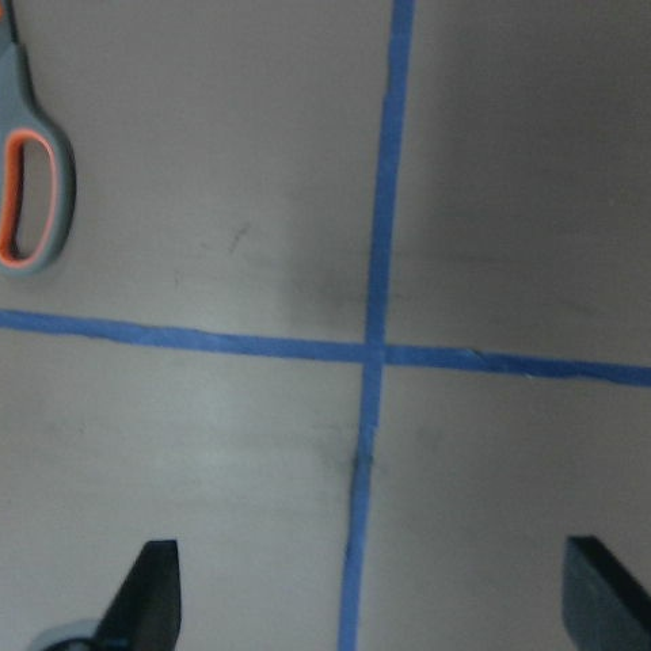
Operator: Along the approach direction, how far must the gripper still advance to reach the scissors @ (3, 118)? Spell it out.
Robot: Fifteen centimetres.
Operator: lateral delta fingertips to the scissors @ (3, 118)
Spell it out.
Robot: Left: sixteen centimetres.
Operator: What vertical correction in the tool frame aligns the tool tip with the scissors @ (3, 118)? Spell it out.
Robot: Up: fourteen centimetres.
